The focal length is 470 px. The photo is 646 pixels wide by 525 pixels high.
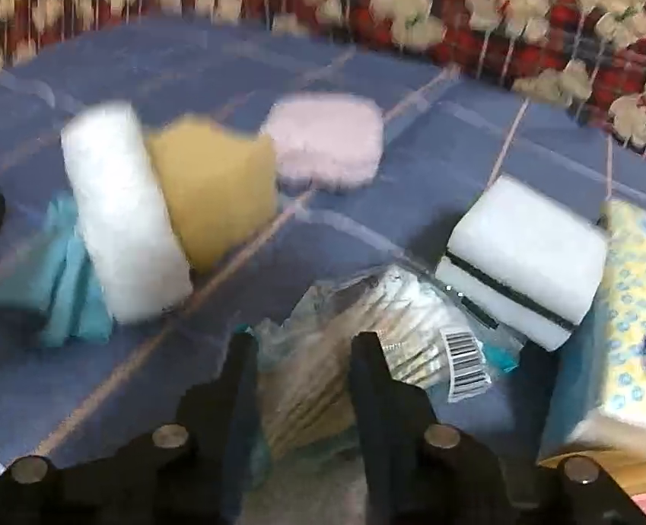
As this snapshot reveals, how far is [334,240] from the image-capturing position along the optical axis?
226mm

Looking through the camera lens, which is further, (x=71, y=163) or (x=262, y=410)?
(x=71, y=163)

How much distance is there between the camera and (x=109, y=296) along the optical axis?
0.16 m

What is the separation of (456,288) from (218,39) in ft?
1.28

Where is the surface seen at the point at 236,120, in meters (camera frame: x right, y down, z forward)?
(-0.057, -0.094, 0.296)

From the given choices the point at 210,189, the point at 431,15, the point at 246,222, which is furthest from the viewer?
the point at 431,15

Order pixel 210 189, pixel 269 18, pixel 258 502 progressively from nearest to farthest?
pixel 258 502
pixel 210 189
pixel 269 18

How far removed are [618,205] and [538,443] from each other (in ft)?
0.38

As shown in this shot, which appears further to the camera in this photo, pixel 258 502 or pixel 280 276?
pixel 280 276

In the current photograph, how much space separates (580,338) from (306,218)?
0.465ft

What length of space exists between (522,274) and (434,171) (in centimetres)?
14.6

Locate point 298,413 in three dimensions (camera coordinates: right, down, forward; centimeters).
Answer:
(-0.6, 4.2, 12.4)

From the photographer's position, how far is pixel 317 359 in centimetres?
13.1

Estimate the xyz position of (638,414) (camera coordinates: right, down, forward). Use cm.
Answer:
(9.4, 4.7, 11.1)

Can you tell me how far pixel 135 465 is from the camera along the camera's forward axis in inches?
2.74

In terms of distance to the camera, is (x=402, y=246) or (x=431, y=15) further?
(x=431, y=15)

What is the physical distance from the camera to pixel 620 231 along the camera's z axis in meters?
0.17

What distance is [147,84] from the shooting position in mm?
339

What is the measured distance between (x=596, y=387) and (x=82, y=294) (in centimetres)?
18.3

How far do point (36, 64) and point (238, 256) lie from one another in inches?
13.35

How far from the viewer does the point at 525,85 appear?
0.39m

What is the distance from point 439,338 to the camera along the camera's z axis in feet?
0.45

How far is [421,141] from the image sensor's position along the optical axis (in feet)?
1.02
